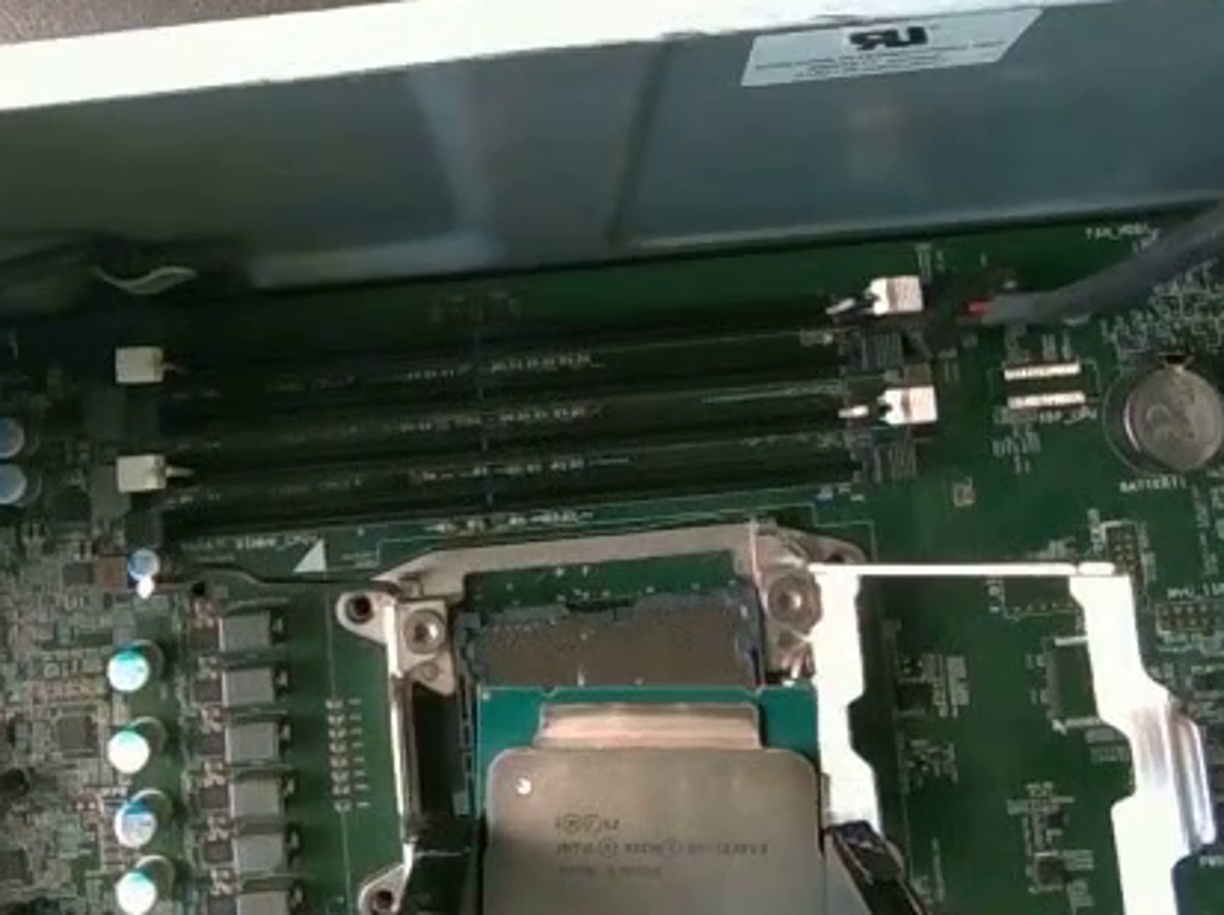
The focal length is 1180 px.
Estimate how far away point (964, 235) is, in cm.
23.3
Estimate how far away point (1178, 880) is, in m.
0.17
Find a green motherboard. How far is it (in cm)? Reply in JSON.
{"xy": [4, 647], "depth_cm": 23.2}
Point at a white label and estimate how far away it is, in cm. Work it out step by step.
Location: (887, 45)
Edges: (746, 62), (1023, 34)
Apparent span = √((1023 - 746)² + (62 - 34)²) = 278 px
Real span ≈ 3.0 cm
Depth = focal length × real span / apparent span = 1180 × 3.0 / 278 = 12.7 cm
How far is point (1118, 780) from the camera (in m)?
0.22
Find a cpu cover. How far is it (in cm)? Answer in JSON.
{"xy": [1151, 777], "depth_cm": 17.0}
